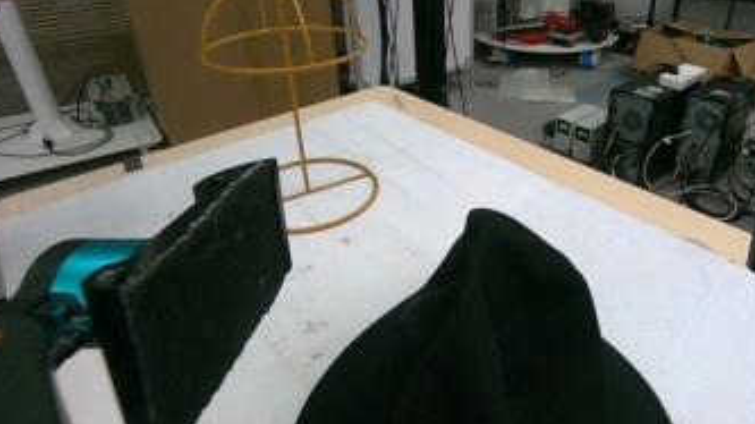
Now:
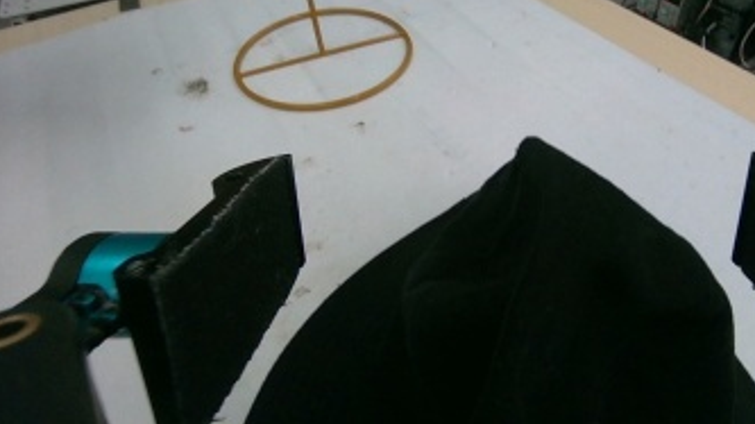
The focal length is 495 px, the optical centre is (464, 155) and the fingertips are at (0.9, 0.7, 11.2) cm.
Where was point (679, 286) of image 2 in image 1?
[555, 268]
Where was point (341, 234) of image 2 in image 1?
[341, 315]
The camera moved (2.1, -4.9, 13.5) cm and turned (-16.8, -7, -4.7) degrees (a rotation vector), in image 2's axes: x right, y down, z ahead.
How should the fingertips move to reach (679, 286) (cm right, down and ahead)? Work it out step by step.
Match in image 1: (555, 268)
Lens distortion: small
Corrected for the turn = (555, 268) rotated by (16.8, 7, 4.7) degrees = (613, 132)
Shift in y = 132 - 286 = -154 px
Pixels from centre = 132 - 155 = -23 px
Depth = (focal length · move down - pixels from centre · move ahead) / shift = (495 · (-4.9) - (-23) · 13.5) / (-154) = (-2425.5 - (-310.5)) / (-154) = -2115 / (-154) = 13.7 cm
Right of the camera = (x - centre x) · depth / focal length = (679 - 464) · 13.7 / 495 = 6.0 cm
Down from the camera = (y - centre y) · depth / focal length = (286 - 155) · 13.7 / 495 = 3.6 cm
From the fingertips = (right, down, depth) - fingertips = (6.0, 3.6, 13.7) - (0.9, 0.7, 11.2) = (5.1, 2.9, 2.5) cm
Between the fingers? no
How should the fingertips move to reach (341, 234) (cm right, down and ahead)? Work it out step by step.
Match in image 1: (341, 315)
Lens distortion: small
Corrected for the turn = (341, 315) rotated by (16.8, 7, 4.7) degrees = (402, 155)
Shift in y = 155 - 234 = -79 px
Pixels from centre = 155 - 155 = 0 px
Depth = (focal length · move down - pixels from centre · move ahead) / shift = (495 · (-4.9) - 0 · 13.5) / (-79) = (-2425.5 - 0) / (-79) = -2425.5 / (-79) = 30.7 cm
Right of the camera = (x - centre x) · depth / focal length = (341 - 464) · 30.7 / 495 = -7.6 cm
Down from the camera = (y - centre y) · depth / focal length = (234 - 155) · 30.7 / 495 = 4.9 cm
From the fingertips = (right, down, depth) - fingertips = (-7.6, 4.9, 30.7) - (0.9, 0.7, 11.2) = (-8.5, 4.2, 19.5) cm
Between the fingers? no
